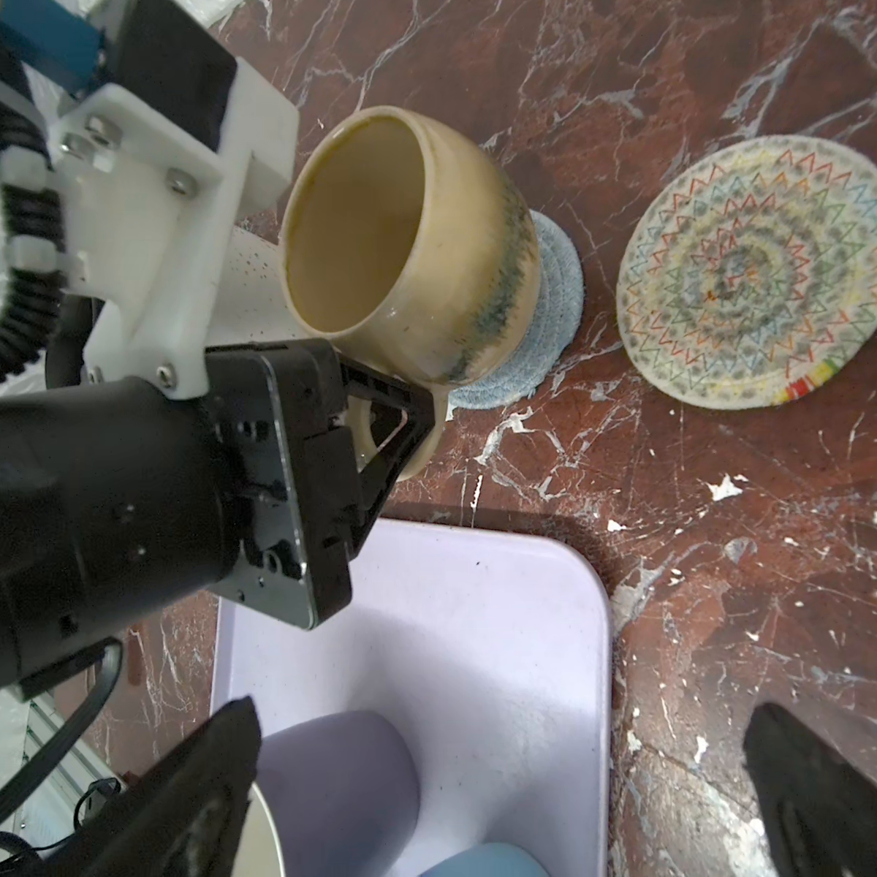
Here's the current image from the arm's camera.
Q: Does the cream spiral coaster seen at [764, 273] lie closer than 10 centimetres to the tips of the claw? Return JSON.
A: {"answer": false}
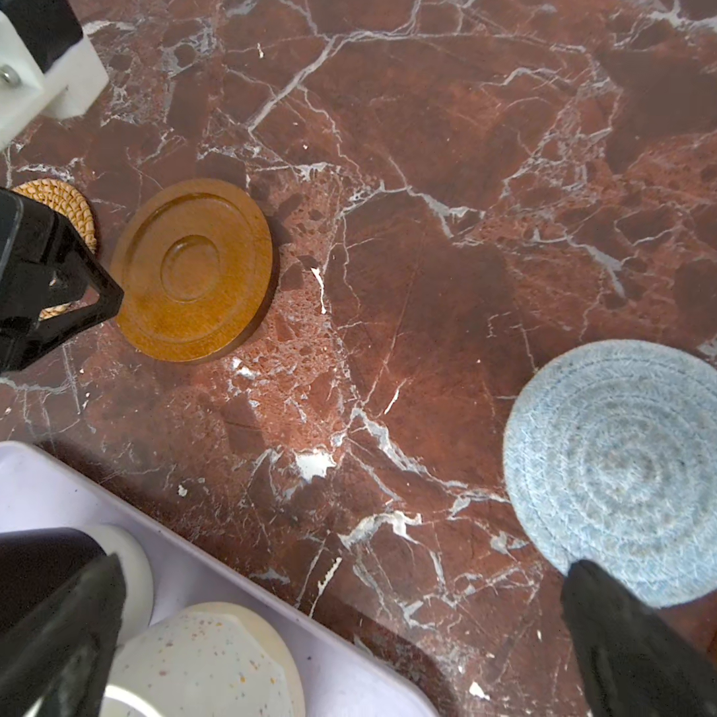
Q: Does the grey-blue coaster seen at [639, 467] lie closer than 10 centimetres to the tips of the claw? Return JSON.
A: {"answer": false}
